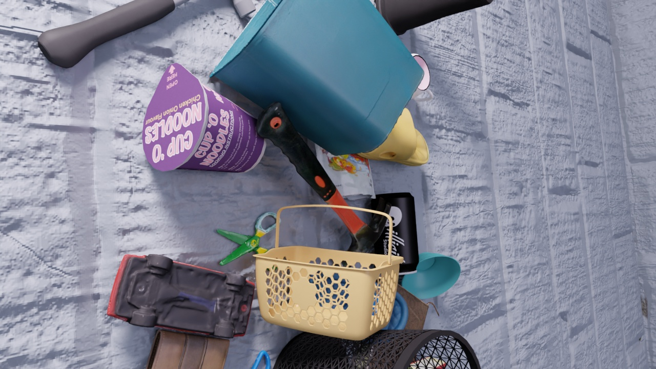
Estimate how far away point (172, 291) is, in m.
0.560
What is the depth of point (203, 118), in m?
0.550
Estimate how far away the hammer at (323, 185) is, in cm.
70.6
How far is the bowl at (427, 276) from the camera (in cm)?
93.8
